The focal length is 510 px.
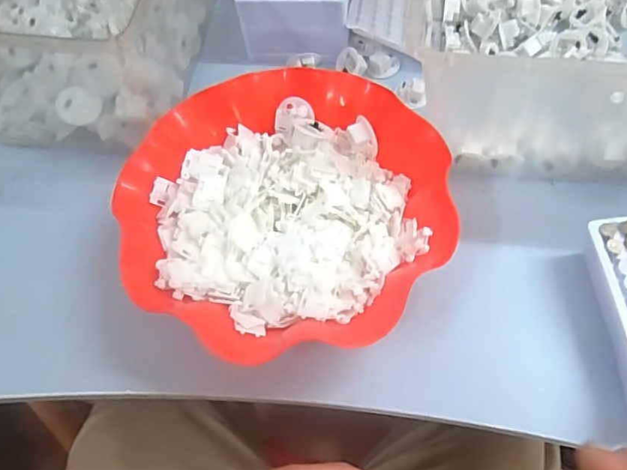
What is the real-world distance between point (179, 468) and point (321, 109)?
0.330 metres

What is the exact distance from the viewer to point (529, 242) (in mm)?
377

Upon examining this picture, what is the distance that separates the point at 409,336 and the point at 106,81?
31.1 centimetres

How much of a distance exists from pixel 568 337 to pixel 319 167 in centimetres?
21.3

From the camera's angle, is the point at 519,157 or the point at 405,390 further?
the point at 519,157

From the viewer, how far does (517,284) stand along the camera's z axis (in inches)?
14.40

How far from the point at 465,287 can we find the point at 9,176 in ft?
1.227

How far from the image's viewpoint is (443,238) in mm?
331

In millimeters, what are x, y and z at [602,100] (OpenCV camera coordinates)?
(232, -108, 387)

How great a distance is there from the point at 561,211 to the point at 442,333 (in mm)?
140

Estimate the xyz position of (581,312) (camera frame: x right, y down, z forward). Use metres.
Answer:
(0.191, 0.055, 0.347)

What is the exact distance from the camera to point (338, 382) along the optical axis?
1.139 ft

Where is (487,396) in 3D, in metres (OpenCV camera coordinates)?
(0.120, 0.111, 0.341)

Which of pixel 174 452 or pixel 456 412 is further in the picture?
pixel 174 452

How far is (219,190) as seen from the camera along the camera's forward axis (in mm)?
381

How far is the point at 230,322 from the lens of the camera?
330 mm

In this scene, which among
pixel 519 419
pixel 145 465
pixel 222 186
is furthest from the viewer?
pixel 145 465

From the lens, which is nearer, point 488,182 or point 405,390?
point 405,390

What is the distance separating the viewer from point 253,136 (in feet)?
1.343

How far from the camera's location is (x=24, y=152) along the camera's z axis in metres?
0.447

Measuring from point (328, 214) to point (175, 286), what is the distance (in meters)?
0.110

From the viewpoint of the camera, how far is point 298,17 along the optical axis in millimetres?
461

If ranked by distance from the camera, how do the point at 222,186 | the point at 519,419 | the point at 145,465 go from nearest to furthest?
the point at 519,419
the point at 222,186
the point at 145,465
